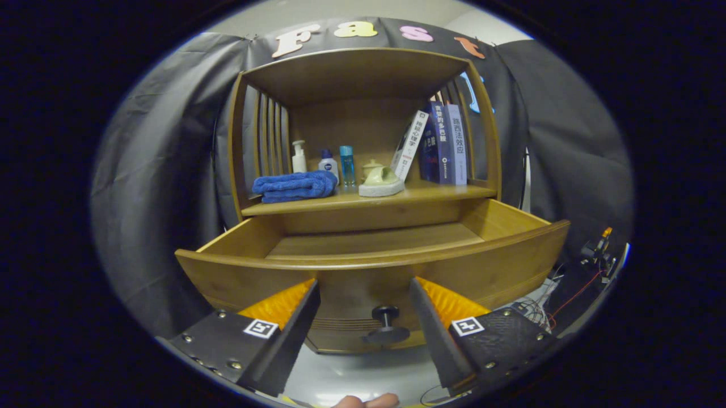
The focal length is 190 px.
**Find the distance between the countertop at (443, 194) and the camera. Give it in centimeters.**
33.8 cm

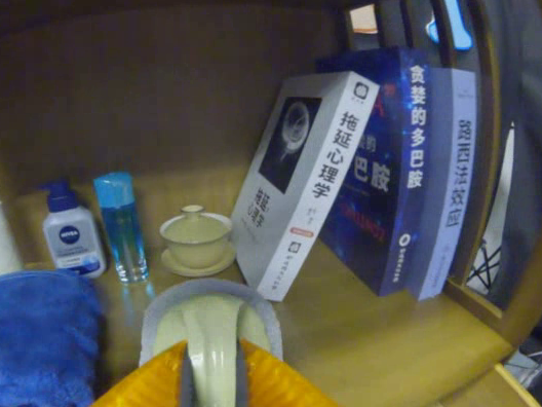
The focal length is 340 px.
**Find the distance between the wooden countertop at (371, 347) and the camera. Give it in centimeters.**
25.9 cm

